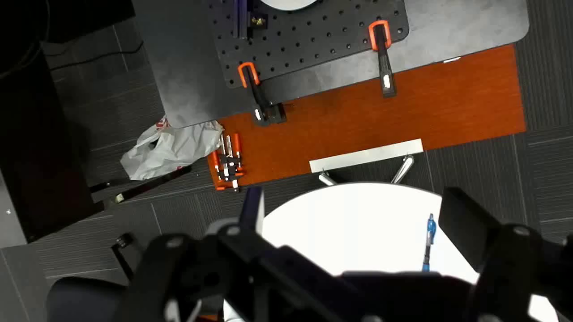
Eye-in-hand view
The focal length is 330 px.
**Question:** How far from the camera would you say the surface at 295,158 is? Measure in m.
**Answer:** 1.35 m

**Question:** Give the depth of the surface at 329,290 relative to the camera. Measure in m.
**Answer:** 0.08 m

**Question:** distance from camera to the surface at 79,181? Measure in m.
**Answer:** 0.96 m

